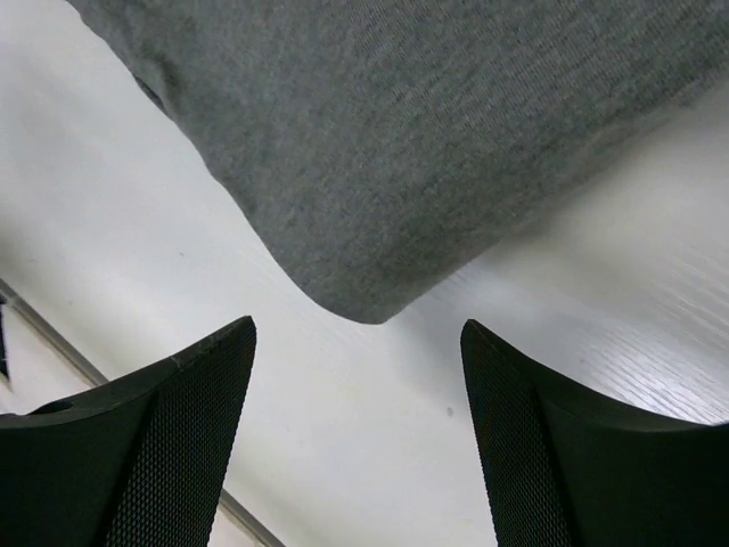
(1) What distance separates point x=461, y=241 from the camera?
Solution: 13.6 cm
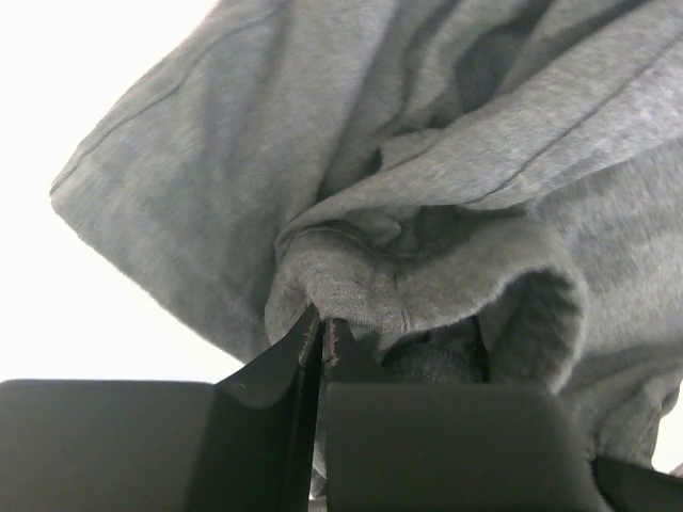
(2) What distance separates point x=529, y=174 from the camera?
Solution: 12.2 cm
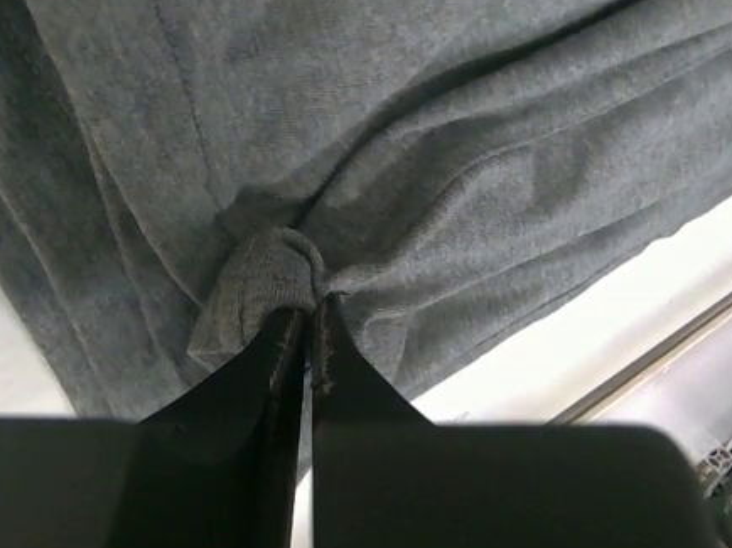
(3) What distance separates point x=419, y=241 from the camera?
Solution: 15.6 cm
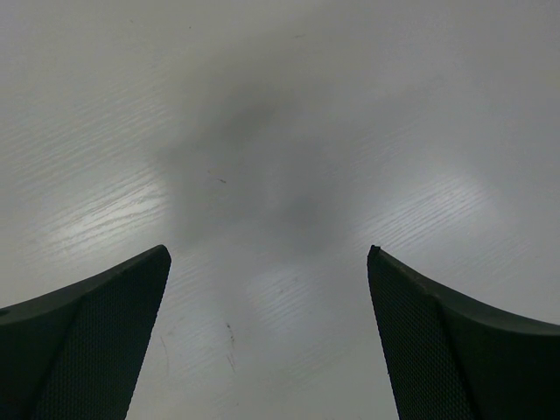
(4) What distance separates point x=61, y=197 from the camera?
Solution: 23.9 cm
